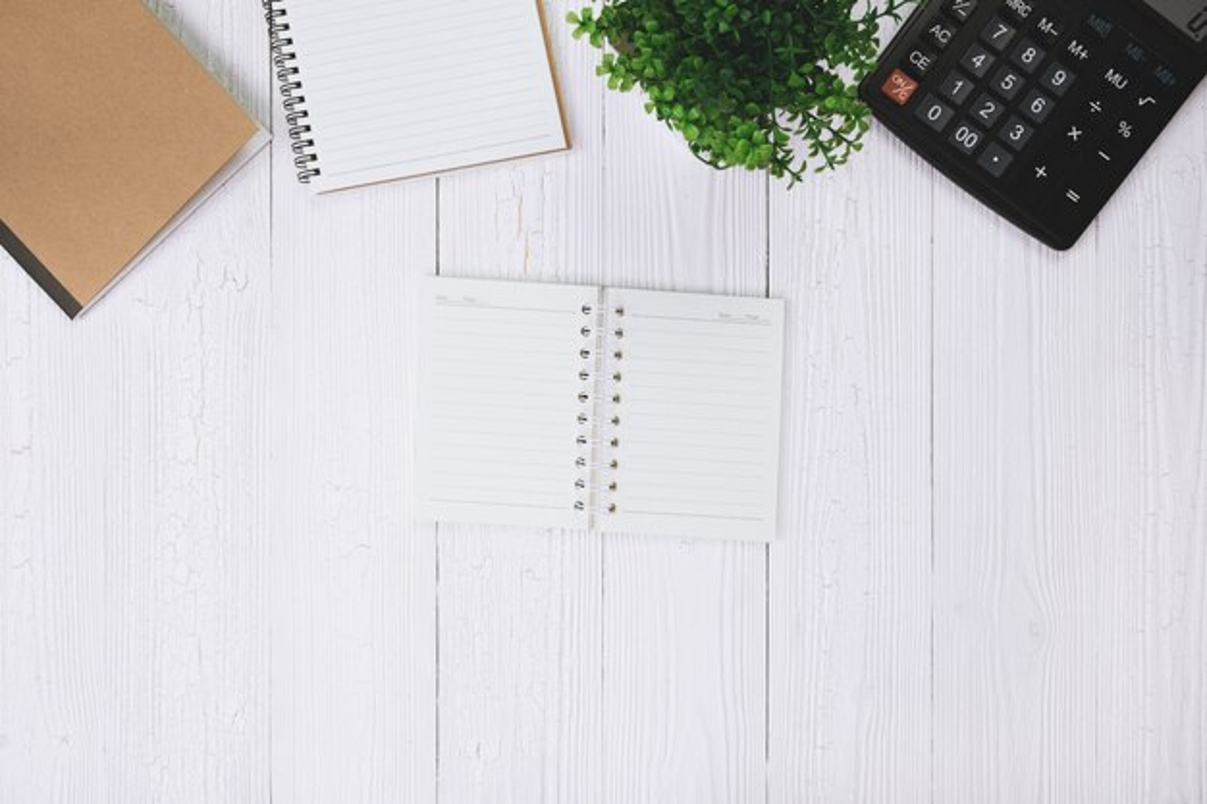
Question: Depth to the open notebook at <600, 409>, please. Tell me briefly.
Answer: Estimated at 90 cm.

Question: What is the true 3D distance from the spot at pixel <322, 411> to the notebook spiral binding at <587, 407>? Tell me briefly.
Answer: 16 cm

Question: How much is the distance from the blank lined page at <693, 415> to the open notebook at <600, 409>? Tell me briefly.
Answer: About 6 cm, straight-line.

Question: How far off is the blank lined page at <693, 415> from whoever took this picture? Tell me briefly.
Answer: About 90 cm.

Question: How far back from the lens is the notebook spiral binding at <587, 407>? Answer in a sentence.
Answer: I'd estimate 90 cm.

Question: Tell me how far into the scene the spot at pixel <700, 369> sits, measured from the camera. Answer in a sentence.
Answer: It's roughly 90 cm from the lens.

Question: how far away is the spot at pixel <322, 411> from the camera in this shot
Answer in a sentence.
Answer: I'd estimate 91 cm.

